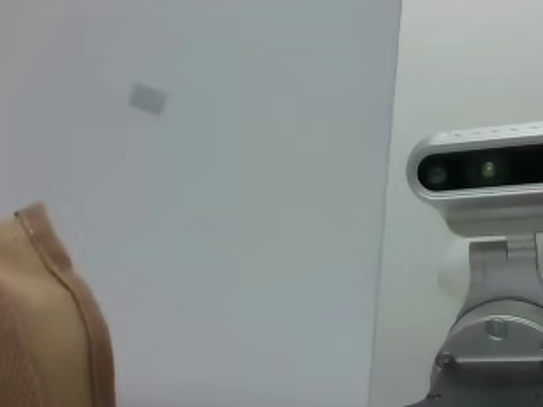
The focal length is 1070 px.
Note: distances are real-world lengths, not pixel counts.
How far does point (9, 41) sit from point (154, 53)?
135 millimetres

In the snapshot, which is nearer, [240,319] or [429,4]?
[240,319]

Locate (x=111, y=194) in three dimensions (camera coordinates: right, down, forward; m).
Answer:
(-0.145, -0.008, 0.972)

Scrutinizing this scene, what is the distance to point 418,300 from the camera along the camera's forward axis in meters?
2.314

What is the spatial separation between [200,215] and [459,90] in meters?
1.393

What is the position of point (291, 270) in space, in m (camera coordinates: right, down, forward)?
(0.018, 0.060, 0.959)

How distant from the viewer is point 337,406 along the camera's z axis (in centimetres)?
96.7

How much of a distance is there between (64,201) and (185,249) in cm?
12.1

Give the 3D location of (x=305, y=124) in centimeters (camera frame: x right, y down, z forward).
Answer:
(3.0, -7.0, 94.1)

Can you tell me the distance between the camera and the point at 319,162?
94.4 centimetres

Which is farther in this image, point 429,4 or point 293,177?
point 429,4

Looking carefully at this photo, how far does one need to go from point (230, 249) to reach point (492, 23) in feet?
4.671

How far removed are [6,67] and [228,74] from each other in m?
0.205

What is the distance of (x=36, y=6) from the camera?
3.140 ft

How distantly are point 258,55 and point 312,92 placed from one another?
0.058m

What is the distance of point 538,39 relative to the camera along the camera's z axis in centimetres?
222.7

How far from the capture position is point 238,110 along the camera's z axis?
3.105 feet

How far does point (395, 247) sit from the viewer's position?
230.7cm

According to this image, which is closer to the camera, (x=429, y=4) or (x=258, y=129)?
(x=258, y=129)

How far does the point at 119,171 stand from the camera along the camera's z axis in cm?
96.8

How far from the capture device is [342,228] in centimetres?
94.9
